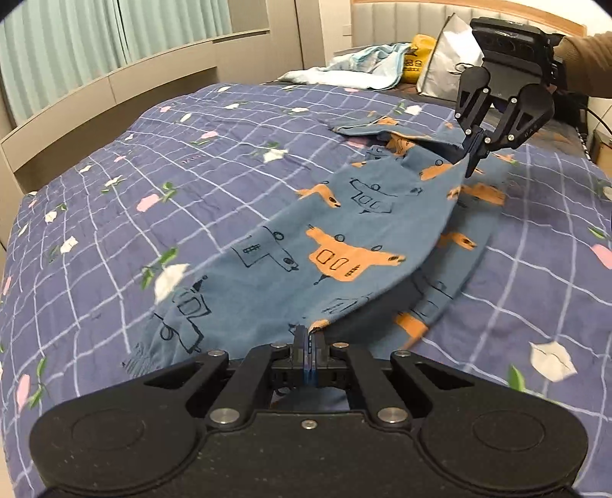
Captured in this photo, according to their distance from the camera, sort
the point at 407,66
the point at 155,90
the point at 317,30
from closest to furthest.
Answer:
1. the point at 407,66
2. the point at 155,90
3. the point at 317,30

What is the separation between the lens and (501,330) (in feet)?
0.63

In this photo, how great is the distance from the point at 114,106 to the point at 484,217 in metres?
1.71

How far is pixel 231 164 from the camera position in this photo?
45.6 cm

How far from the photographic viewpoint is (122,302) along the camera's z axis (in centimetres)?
25.9

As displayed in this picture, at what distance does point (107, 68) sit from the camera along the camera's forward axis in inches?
47.16

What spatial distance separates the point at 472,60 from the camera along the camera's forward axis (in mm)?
642

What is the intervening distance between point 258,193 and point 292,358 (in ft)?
1.00

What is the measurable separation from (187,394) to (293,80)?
1385mm

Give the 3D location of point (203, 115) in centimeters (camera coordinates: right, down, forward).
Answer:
(-31.0, -43.7, 71.6)

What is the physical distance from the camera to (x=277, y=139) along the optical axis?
49.9 cm

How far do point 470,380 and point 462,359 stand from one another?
140 mm

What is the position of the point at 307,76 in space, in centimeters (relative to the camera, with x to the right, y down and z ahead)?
(-0.8, -84.3, 108.2)

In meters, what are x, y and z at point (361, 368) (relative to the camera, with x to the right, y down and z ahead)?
(0.017, 0.033, 0.085)

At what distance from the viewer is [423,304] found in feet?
0.72

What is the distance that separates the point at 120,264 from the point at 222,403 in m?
0.32

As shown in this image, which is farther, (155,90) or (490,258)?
(155,90)

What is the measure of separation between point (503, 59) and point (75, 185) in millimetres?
953

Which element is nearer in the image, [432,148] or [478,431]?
[478,431]

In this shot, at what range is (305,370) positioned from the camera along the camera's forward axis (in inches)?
4.08

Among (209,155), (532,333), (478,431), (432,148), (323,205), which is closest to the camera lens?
(478,431)

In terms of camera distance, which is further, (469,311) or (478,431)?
(469,311)

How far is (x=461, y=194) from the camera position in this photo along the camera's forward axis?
1.029 feet
